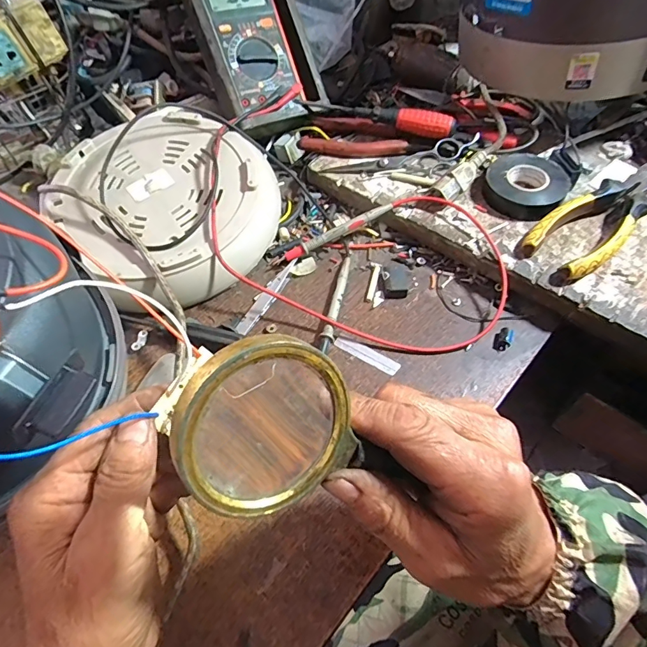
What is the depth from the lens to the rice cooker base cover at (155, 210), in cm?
42.1
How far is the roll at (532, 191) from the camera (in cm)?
41.7
